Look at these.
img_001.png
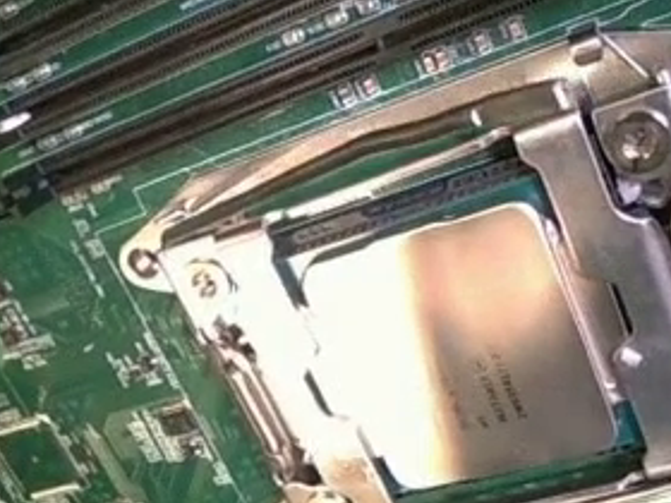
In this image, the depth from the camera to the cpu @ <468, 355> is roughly 0.14 metres.
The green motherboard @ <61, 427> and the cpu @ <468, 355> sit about 0.08 metres from each other.
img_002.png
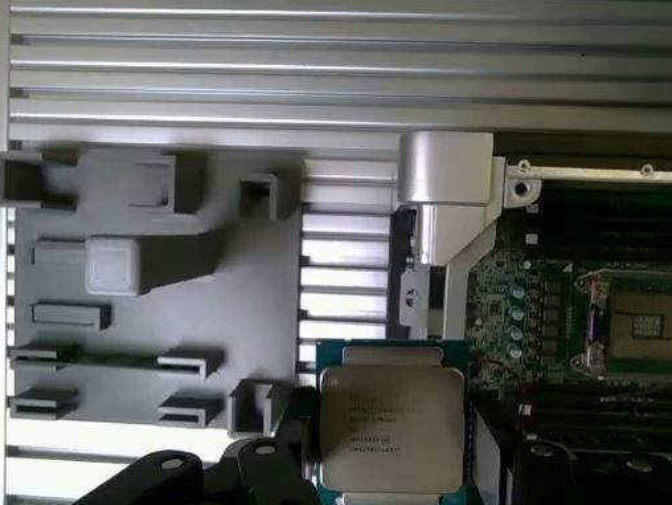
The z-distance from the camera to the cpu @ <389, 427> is 0.14 metres.
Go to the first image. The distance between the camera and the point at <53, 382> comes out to 0.18 metres.
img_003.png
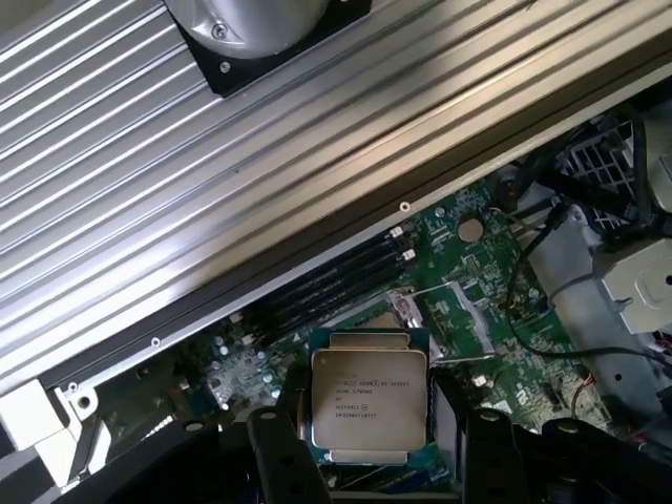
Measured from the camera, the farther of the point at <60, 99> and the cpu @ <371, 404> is the point at <60, 99>.
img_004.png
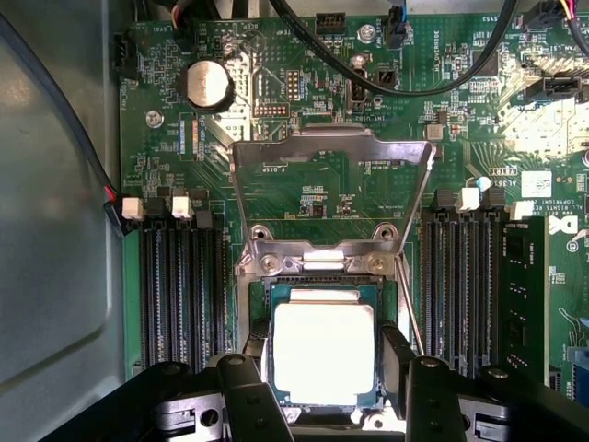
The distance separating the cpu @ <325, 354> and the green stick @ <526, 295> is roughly 0.08 metres.
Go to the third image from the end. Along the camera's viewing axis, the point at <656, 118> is 0.37 metres out.
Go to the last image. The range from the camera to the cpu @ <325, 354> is 0.15 metres.
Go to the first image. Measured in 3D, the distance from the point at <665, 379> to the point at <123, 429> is 0.10 metres.
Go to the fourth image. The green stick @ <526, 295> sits 0.14 metres from the camera.
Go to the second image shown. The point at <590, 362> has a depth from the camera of 0.35 metres.
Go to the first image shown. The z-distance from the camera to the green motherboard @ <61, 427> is 0.18 metres.
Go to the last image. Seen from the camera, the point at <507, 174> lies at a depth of 0.16 metres.
